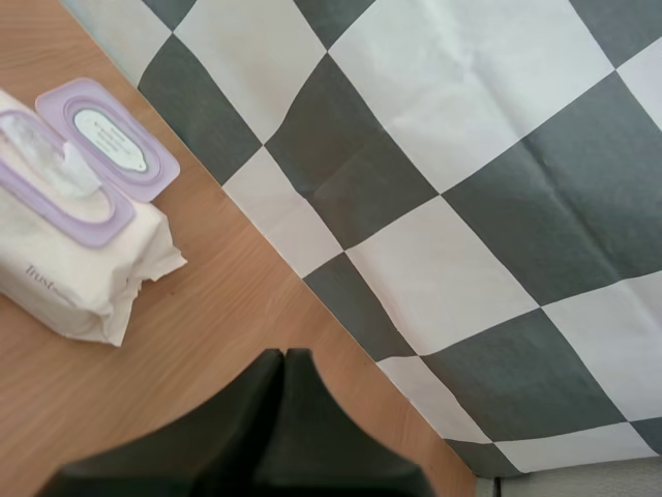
Operator: Does point x=404, y=220 or point x=56, y=373 sit farther from the camera?
Robot: When point x=404, y=220 and point x=56, y=373 are compared by camera distance, the farther is point x=404, y=220.
Operator: Compute the norm of the vector from point x=345, y=128 to point x=222, y=45. No need to be exact.
Robot: Point x=345, y=128 and point x=222, y=45 are 18 centimeters apart.
Operator: Depth comparison between point x=217, y=187 and point x=345, y=128: which is farther?
Robot: Measured from the camera, the farther of point x=217, y=187 and point x=345, y=128 is point x=217, y=187.
Operator: i need the depth for point x=222, y=45
No need to be exact.
Robot: Relative to the camera, point x=222, y=45 sits at a depth of 43 centimeters.
Operator: Compute the depth of point x=150, y=61 in camera coordinates. No need to be exact.
Robot: Judging by eye, point x=150, y=61 is 46 centimeters from the camera.
Operator: Distance from point x=217, y=187 to point x=56, y=373? No need to be exact.
Robot: The distance from point x=56, y=373 to point x=217, y=187 is 27 centimeters.
Operator: Range to point x=521, y=405? No need to be exact.
Robot: Judging by eye, point x=521, y=405 is 46 centimeters from the camera.
Operator: Straight-line distance, point x=404, y=220 to point x=521, y=405? No need to be exact.
Robot: In the real scene, point x=404, y=220 and point x=521, y=405 are separated by 26 centimeters, point to point.
